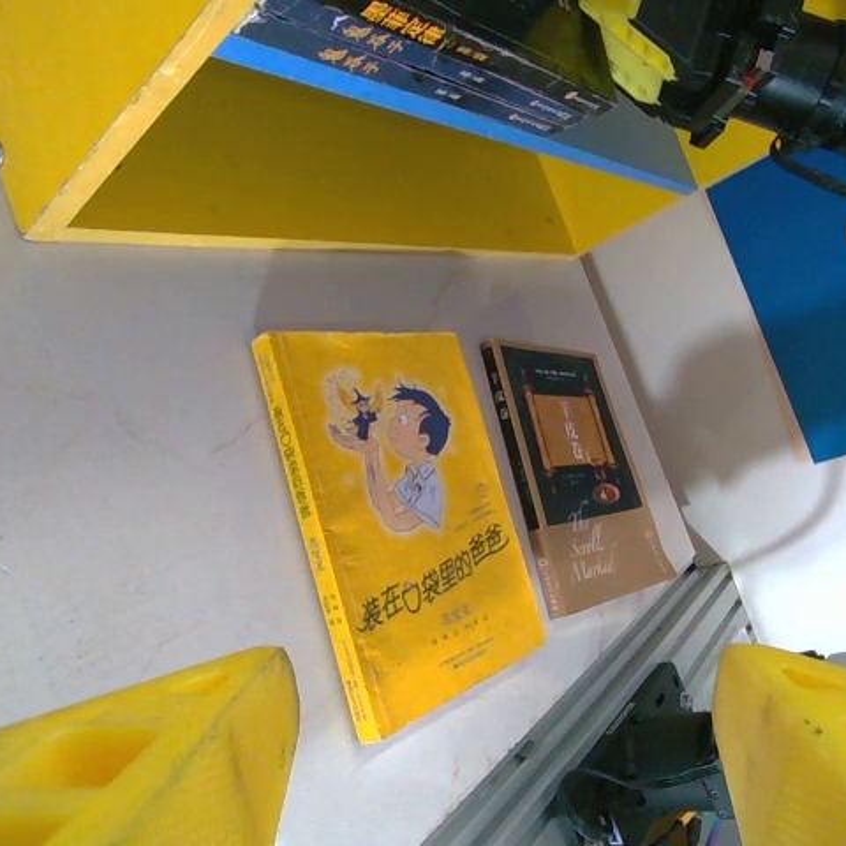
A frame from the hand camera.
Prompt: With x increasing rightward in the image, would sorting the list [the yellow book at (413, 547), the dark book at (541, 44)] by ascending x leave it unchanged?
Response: yes

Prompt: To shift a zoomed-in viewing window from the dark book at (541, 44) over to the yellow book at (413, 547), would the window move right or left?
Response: left

